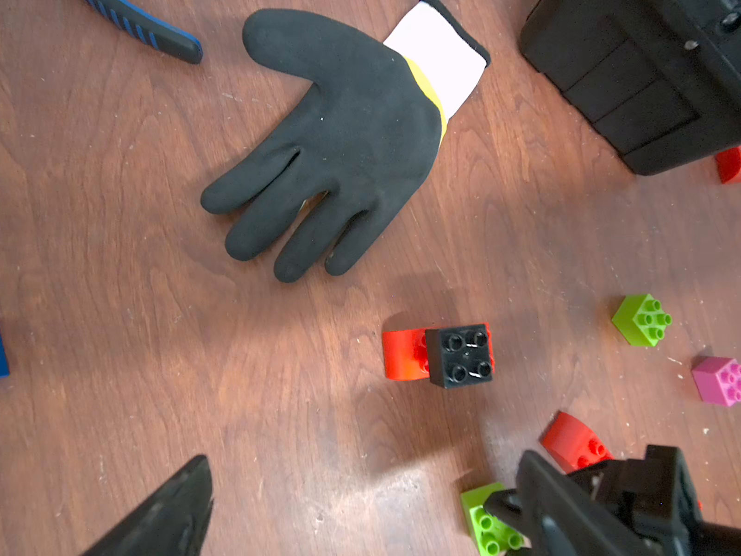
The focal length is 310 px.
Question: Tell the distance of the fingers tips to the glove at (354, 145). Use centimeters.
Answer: Looks like 19.4 centimeters.

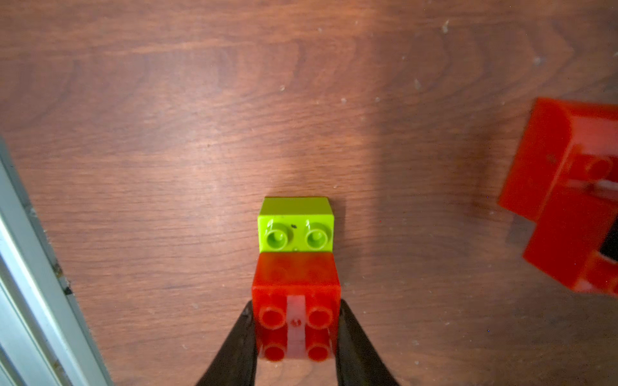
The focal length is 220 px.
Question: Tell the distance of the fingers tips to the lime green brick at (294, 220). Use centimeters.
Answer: Looks like 3.9 centimeters.

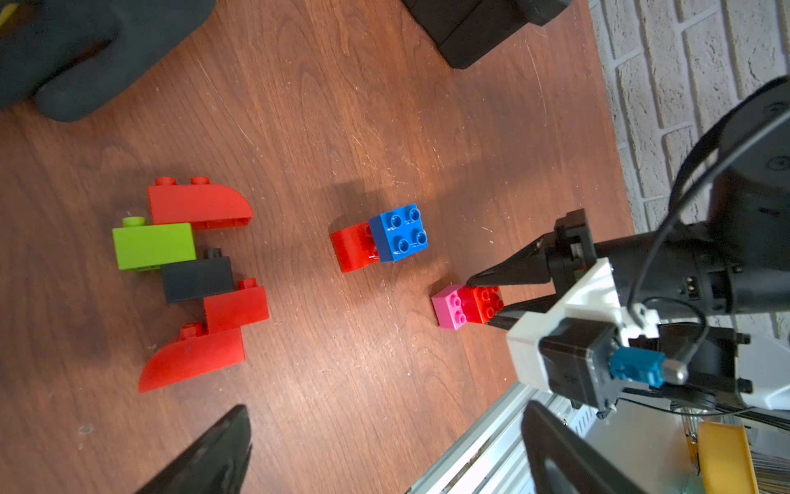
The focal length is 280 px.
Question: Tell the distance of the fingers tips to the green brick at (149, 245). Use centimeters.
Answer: Looks like 14.0 centimeters.

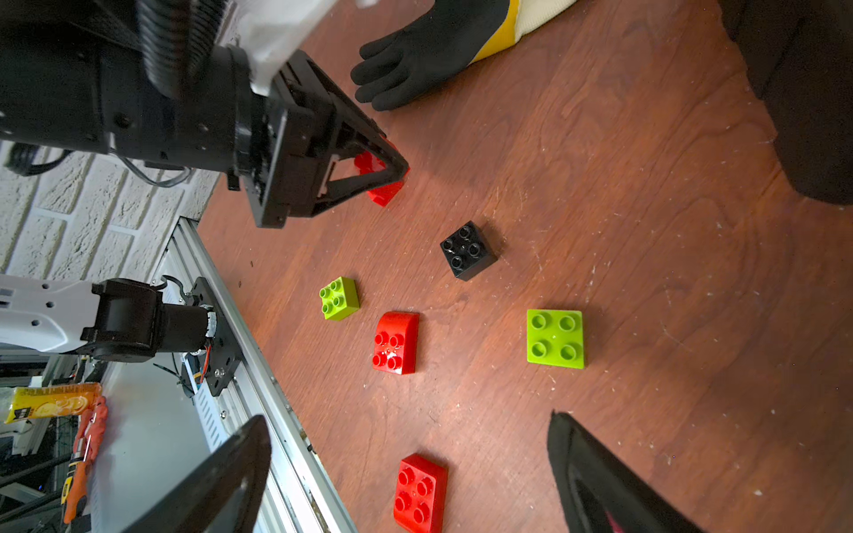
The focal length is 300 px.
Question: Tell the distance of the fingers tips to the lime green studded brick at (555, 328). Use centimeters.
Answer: Looks like 12.5 centimeters.

